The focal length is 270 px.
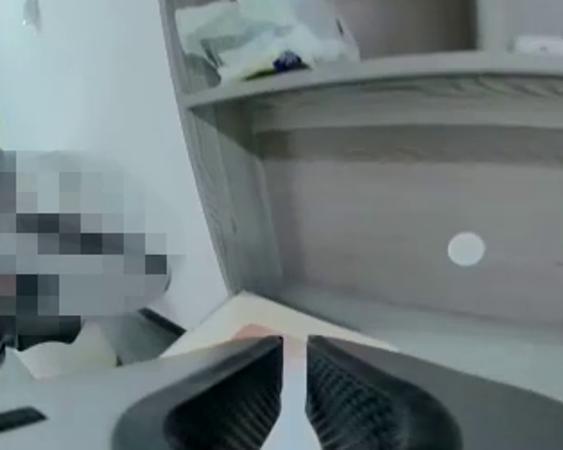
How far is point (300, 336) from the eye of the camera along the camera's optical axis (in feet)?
1.053

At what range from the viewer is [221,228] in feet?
1.223

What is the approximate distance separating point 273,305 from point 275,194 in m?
0.180

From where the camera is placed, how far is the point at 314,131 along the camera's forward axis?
0.358 m

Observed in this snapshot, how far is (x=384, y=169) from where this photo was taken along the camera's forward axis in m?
0.332

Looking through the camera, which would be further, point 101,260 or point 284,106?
point 284,106

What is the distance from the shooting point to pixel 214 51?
26.0cm

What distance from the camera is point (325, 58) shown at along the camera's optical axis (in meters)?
0.208

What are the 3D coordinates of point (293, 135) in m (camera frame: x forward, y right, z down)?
(0.377, 0.016, -0.129)

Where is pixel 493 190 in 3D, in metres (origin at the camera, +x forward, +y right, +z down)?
(0.268, 0.254, -0.038)

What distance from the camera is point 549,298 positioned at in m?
0.274

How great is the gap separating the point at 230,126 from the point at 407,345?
393 millimetres

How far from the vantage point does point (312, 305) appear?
454 mm

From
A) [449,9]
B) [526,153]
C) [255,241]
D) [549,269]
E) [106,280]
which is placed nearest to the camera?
[106,280]

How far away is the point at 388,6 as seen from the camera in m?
0.236

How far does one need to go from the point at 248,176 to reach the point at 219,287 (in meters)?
0.179

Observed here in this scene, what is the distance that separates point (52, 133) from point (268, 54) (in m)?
0.936

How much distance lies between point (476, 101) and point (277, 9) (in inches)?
8.66

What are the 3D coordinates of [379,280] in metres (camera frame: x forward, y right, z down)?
(0.414, 0.155, 0.090)

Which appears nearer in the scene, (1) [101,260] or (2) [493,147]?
(1) [101,260]

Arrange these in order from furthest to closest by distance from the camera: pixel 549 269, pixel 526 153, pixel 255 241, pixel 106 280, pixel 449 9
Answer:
pixel 255 241
pixel 549 269
pixel 526 153
pixel 449 9
pixel 106 280

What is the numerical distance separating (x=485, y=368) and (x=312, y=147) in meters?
0.378

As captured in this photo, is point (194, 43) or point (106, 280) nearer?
point (106, 280)
